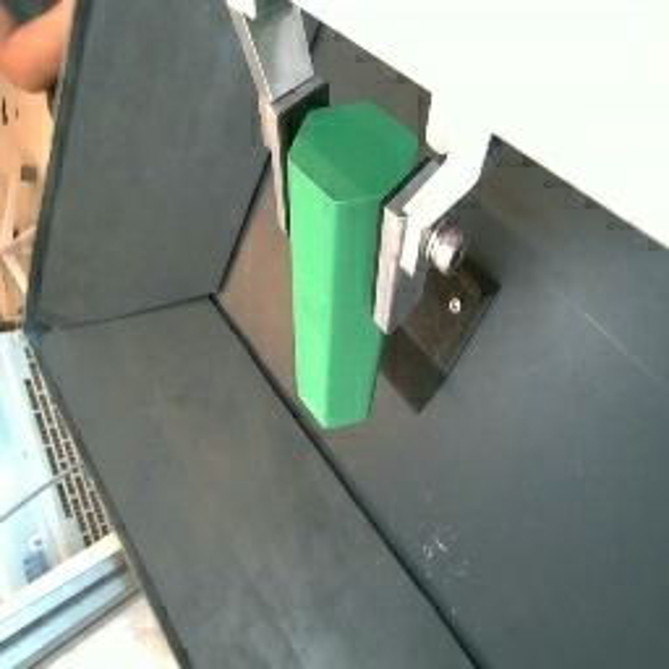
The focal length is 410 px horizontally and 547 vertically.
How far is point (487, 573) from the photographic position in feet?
1.240

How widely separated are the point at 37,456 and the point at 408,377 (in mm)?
802

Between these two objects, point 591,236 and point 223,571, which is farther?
point 223,571

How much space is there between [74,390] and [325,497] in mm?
327

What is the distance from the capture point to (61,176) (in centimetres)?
46.0

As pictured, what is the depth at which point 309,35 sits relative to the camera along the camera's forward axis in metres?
0.422

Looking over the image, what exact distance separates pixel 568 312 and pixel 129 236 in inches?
18.59

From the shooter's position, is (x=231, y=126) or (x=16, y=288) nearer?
(x=231, y=126)

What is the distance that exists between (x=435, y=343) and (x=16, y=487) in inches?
32.74

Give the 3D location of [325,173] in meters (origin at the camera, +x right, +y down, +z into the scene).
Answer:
(0.000, -0.033, 0.113)

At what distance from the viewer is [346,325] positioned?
140 millimetres

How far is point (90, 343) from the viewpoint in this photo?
52.5 centimetres

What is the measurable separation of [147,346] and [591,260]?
48.4cm

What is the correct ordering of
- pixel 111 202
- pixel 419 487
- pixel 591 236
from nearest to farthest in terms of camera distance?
pixel 591 236 < pixel 419 487 < pixel 111 202

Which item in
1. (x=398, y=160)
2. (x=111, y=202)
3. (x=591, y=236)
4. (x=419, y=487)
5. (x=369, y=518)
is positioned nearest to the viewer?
(x=398, y=160)

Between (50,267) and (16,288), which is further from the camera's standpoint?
(16,288)

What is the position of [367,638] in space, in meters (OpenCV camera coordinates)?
(0.039, 0.222, 0.393)

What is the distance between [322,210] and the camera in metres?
0.112

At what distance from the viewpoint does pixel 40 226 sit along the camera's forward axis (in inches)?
18.91

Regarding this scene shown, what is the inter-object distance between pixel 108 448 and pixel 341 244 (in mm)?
457

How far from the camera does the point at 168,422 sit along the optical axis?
0.481m

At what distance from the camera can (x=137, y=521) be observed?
1.449ft

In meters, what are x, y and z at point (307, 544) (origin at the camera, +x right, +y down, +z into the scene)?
(-0.021, 0.166, 0.426)
